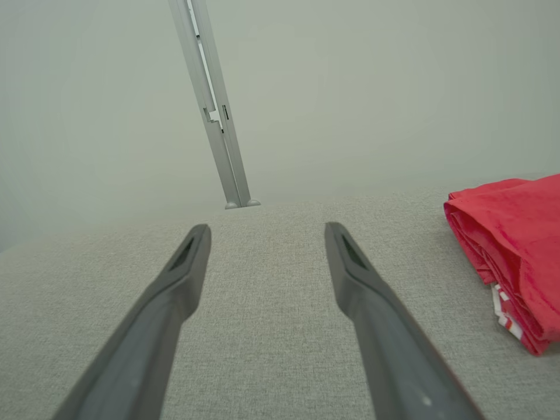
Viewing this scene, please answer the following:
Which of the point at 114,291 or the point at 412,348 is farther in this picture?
the point at 114,291

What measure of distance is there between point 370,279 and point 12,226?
1.302m

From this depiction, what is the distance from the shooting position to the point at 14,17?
0.605 m

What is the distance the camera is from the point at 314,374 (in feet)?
0.698

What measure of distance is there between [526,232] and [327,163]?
0.523 metres

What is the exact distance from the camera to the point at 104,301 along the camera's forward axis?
312 millimetres

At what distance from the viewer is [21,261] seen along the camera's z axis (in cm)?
45.3

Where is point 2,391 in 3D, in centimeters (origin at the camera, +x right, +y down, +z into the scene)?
(-25.2, 16.6, 23.1)

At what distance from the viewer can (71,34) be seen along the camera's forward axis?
2.046 feet

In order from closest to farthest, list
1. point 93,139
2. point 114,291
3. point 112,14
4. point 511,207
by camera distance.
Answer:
point 511,207 → point 114,291 → point 112,14 → point 93,139

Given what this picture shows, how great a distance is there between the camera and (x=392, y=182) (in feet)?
2.461

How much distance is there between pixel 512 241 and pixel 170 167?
0.745m

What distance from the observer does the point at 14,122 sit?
2.427ft

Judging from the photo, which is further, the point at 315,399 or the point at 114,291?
the point at 114,291

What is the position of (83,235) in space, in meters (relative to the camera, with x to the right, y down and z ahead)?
(-0.363, 0.048, 0.501)

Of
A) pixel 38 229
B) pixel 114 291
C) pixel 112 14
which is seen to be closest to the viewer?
pixel 114 291

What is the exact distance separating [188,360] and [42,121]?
2.805ft

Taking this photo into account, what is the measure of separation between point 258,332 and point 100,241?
353 millimetres

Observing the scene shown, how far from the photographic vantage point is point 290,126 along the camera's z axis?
70.6 centimetres

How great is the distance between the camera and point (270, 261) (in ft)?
1.079

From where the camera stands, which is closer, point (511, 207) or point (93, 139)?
point (511, 207)

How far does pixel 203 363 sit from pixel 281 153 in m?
0.580

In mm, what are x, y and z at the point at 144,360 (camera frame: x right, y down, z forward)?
(-29, 33, 59)
